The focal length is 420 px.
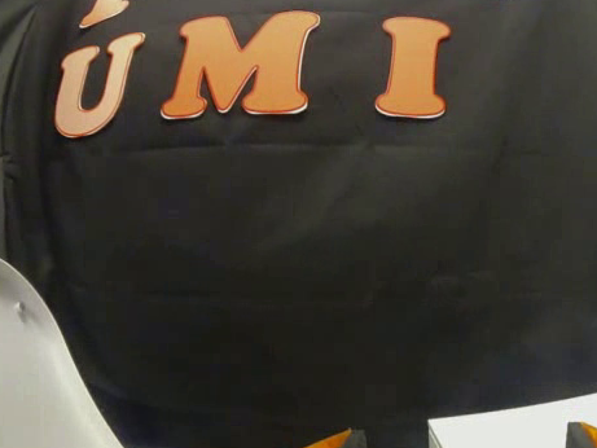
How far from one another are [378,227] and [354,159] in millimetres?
215

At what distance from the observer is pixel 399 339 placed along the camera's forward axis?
1.066m

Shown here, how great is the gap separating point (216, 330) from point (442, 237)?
2.294 ft

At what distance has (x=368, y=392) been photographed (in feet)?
3.529

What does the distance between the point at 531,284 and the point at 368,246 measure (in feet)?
1.550

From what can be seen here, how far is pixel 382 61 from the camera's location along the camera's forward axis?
3.554 feet

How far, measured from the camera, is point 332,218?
1.097 meters

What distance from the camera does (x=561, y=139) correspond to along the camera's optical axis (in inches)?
39.01

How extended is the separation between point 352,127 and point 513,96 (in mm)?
466

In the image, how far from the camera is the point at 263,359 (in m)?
1.125

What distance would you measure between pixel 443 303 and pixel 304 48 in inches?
36.19

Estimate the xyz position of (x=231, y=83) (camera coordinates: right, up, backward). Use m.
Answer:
(-0.232, 0.458, -1.156)

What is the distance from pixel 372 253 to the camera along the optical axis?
1077 mm

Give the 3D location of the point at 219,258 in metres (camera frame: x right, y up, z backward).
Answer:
(-0.225, -0.101, -1.145)

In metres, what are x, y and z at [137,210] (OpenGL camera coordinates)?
(-0.500, 0.055, -1.192)

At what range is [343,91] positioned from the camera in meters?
1.100

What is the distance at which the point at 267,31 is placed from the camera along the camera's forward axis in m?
1.140

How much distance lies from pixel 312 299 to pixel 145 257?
52.7cm
